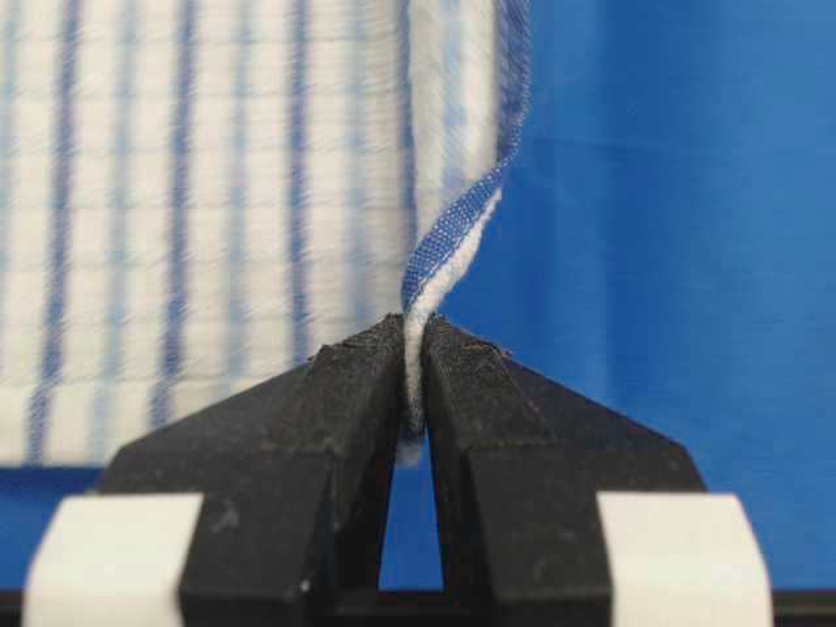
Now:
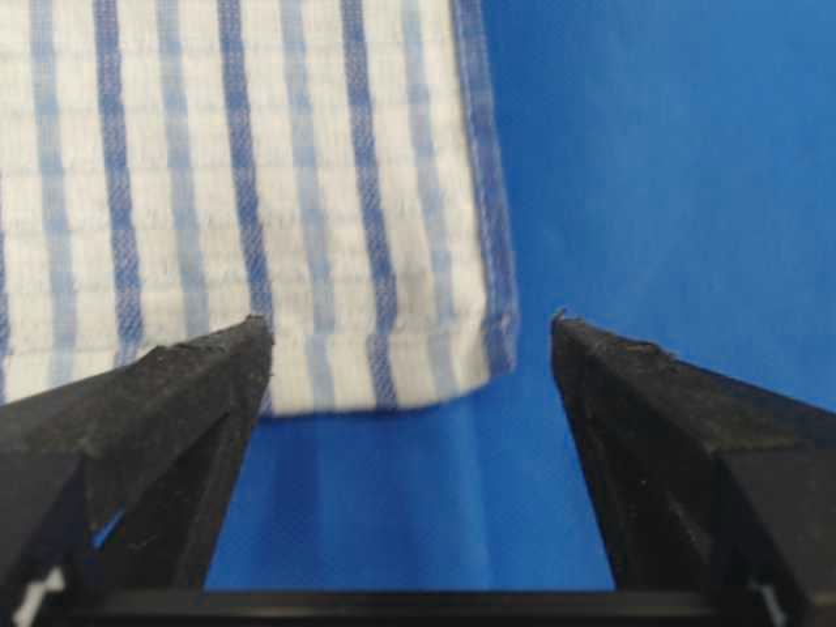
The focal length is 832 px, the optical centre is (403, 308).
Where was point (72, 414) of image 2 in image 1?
on the gripper
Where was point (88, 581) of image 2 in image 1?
on the gripper
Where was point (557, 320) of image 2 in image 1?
moved
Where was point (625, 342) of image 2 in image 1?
on the gripper
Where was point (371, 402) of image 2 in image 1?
hidden
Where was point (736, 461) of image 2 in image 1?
on the gripper
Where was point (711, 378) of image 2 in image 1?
on the gripper
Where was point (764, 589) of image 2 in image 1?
on the gripper
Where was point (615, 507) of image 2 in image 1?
on the gripper
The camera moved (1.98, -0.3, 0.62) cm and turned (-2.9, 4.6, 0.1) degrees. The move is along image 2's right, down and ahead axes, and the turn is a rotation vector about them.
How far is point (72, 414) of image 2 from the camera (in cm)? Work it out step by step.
In image 1: it moves with the camera, so can't triangulate
Depth ~ 10.6 cm
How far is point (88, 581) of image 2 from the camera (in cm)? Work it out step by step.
In image 1: it moves with the camera, so can't triangulate
Depth ~ 9.3 cm
